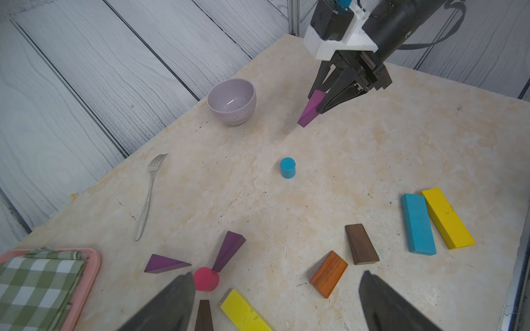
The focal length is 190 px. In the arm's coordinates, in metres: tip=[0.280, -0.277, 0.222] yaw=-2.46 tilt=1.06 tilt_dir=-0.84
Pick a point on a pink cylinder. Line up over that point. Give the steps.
Pink cylinder: pixel (206, 279)
Going straight down, the gripper lands at: (286, 297)
Offset right in the image ≈ -0.112 m
Offset up in the image ≈ 0.022 m
Image right, in the arm's axes = (cos(yaw), sin(yaw)) = (cos(-2.46), sin(-2.46)) = (-0.777, -0.630)
Image up, in the arm's axes = (-sin(yaw), cos(yaw)) = (0.630, -0.777)
Move = offset right × image right + offset up × image up = -0.112 × (-0.777, -0.630) + 0.022 × (0.630, -0.777) = (0.101, 0.053) m
Goal = tip + move = (0.280, -0.277) + (0.101, 0.053) = (0.381, -0.224) m
Length of the move = √(0.101² + 0.053²) = 0.114 m
Lined up before the move (within 0.02 m)? 0.114 ≥ 0.02, so no
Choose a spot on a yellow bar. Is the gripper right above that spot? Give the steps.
Yellow bar: pixel (244, 312)
Going straight down, the gripper lands at: (286, 297)
Offset right in the image ≈ -0.058 m
Offset up in the image ≈ -0.016 m
Image right, in the arm's axes = (cos(yaw), sin(yaw)) = (cos(-2.46), sin(-2.46)) = (-0.777, -0.630)
Image up, in the arm's axes = (-sin(yaw), cos(yaw)) = (0.630, -0.777)
Move = offset right × image right + offset up × image up = -0.058 × (-0.777, -0.630) + (-0.016) × (0.630, -0.777) = (0.035, 0.049) m
Goal = tip + move = (0.280, -0.277) + (0.035, 0.049) = (0.315, -0.228) m
Length of the move = √(0.035² + 0.049²) = 0.060 m
Lined up (within 0.02 m)? 0.060 ≥ 0.02, so no
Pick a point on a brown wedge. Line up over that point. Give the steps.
Brown wedge: pixel (204, 315)
Going straight down, the gripper lands at: (286, 297)
Offset right in the image ≈ -0.115 m
Offset up in the image ≈ -0.019 m
Image right, in the arm's axes = (cos(yaw), sin(yaw)) = (cos(-2.46), sin(-2.46)) = (-0.777, -0.630)
Image up, in the arm's axes = (-sin(yaw), cos(yaw)) = (0.630, -0.777)
Move = offset right × image right + offset up × image up = -0.115 × (-0.777, -0.630) + (-0.019) × (0.630, -0.777) = (0.077, 0.087) m
Goal = tip + move = (0.280, -0.277) + (0.077, 0.087) = (0.357, -0.190) m
Length of the move = √(0.077² + 0.087²) = 0.116 m
Lined up before the move (within 0.02 m)? 0.116 ≥ 0.02, so no
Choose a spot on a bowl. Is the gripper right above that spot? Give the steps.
Bowl: pixel (232, 116)
Going straight down, the gripper lands at: (286, 297)
Offset right in the image ≈ -0.100 m
Offset up in the image ≈ 0.314 m
Image right, in the arm's axes = (cos(yaw), sin(yaw)) = (cos(-2.46), sin(-2.46)) = (-0.777, -0.630)
Image up, in the arm's axes = (-sin(yaw), cos(yaw)) = (0.630, -0.777)
Move = offset right × image right + offset up × image up = -0.100 × (-0.777, -0.630) + 0.314 × (0.630, -0.777) = (0.276, -0.181) m
Goal = tip + move = (0.280, -0.277) + (0.276, -0.181) = (0.556, -0.458) m
Length of the move = √(0.276² + (-0.181)²) = 0.330 m
Lined up (within 0.02 m)? 0.330 ≥ 0.02, so no
